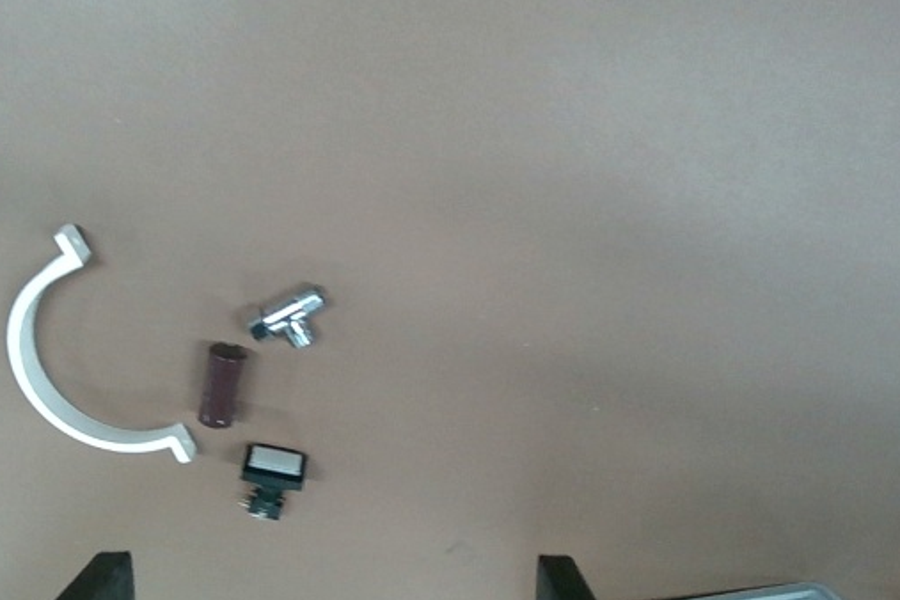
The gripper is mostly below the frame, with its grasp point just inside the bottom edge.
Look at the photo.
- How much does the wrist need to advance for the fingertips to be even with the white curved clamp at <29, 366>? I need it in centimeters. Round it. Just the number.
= 36
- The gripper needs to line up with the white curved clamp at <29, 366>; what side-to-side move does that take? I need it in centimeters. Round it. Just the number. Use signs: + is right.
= -26
